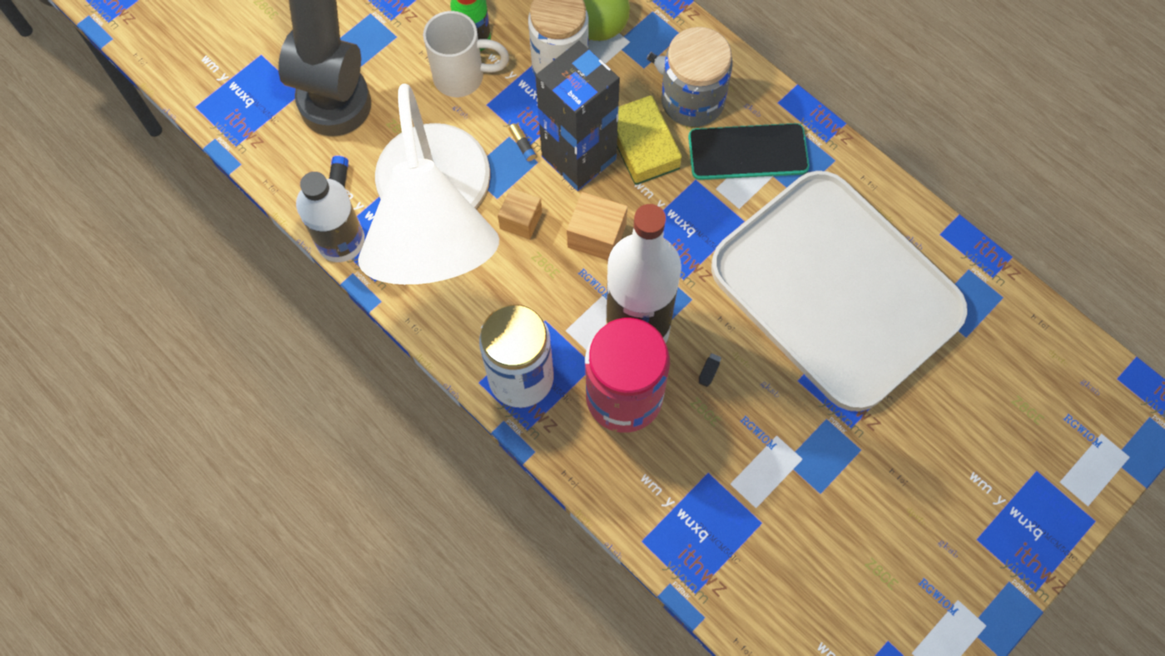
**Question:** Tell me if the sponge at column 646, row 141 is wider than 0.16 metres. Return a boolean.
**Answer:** False

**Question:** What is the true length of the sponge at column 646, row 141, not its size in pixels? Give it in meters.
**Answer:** It comes to about 0.10 metres.

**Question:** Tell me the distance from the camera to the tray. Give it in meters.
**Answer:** About 1.41 metres from the camera.

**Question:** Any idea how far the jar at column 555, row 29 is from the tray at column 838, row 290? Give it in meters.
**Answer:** Around 0.46 metres.

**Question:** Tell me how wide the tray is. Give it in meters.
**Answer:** Best guess: 0.27 metres.

